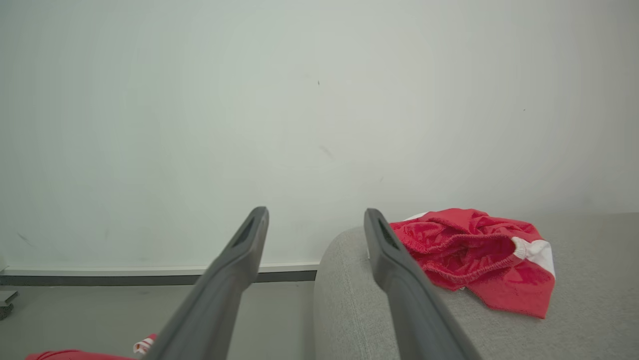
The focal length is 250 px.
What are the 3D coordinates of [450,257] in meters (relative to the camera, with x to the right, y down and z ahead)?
(0.168, 0.073, 0.307)

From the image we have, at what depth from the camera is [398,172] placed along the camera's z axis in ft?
2.213

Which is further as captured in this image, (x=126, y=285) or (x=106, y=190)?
(x=126, y=285)

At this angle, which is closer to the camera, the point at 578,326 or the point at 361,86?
the point at 578,326

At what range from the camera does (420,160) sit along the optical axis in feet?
2.176

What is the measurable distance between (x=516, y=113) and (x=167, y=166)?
0.924 meters

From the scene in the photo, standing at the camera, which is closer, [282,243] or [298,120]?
[298,120]

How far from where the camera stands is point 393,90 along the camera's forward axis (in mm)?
587

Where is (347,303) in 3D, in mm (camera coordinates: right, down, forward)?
(39, 143, 333)

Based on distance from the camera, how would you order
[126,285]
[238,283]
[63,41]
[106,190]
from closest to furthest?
[238,283] → [63,41] → [106,190] → [126,285]

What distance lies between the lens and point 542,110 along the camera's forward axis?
0.618 meters

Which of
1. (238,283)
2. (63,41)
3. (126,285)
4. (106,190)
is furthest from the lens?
(126,285)

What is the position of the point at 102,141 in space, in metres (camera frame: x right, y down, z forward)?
(-0.539, -0.146, 0.590)

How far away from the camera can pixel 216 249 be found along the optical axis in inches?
29.05

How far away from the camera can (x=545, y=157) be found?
0.674 meters

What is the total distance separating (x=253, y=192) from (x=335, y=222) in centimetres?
25.1

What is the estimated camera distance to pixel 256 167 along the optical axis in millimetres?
644

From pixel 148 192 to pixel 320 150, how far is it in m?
0.479

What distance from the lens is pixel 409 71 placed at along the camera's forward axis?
0.571 meters

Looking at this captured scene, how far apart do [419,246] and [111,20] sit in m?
0.748

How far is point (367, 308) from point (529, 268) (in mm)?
188

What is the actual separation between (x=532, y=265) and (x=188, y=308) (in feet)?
1.100

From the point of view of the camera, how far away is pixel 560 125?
636 millimetres
